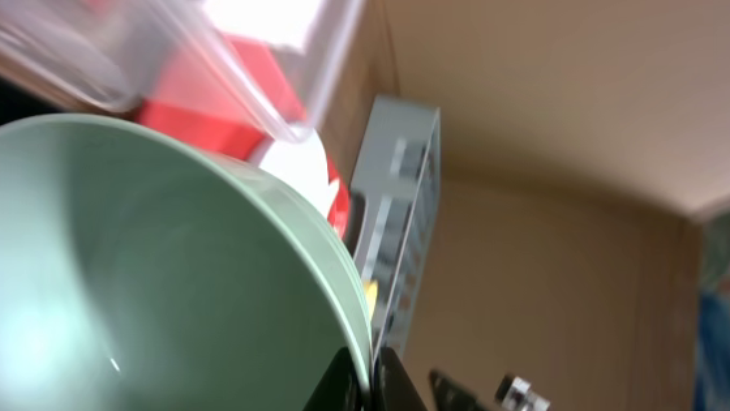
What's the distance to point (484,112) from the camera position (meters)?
0.784 m
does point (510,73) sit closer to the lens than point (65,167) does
no
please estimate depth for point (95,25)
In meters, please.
0.182 m
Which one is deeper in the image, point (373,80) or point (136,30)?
point (373,80)
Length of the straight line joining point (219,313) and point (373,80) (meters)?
0.552 m
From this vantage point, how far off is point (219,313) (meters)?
0.136 m
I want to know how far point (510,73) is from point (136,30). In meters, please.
0.585 m
